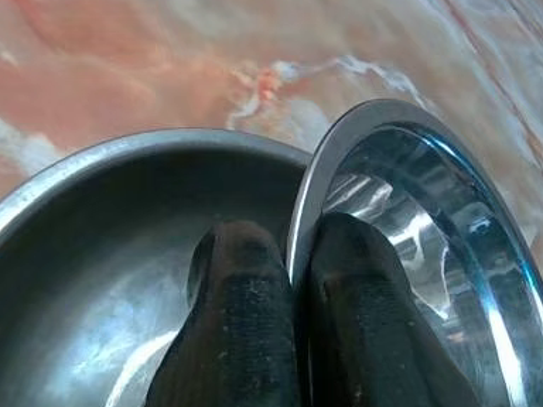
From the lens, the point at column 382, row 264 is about 81 millimetres away.
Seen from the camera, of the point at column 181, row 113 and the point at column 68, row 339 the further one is the point at column 181, row 113.
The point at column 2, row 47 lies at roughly 183 millimetres from the camera.
